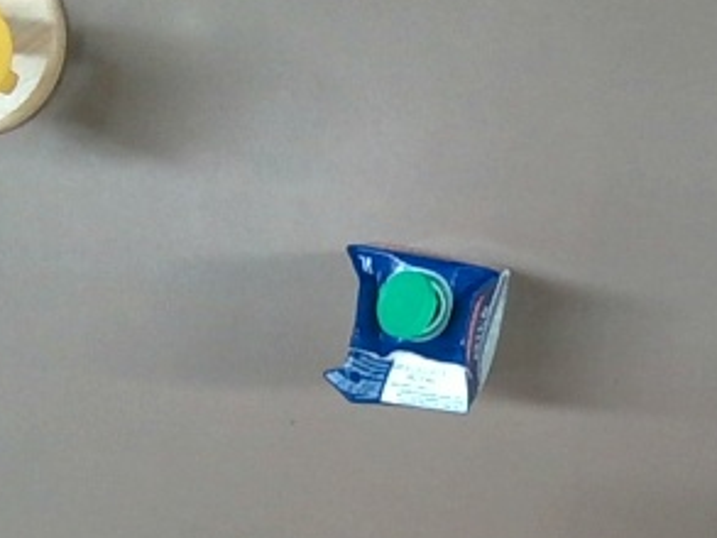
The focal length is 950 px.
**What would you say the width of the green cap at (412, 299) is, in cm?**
3.3 cm.

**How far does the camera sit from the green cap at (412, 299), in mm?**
419 mm.

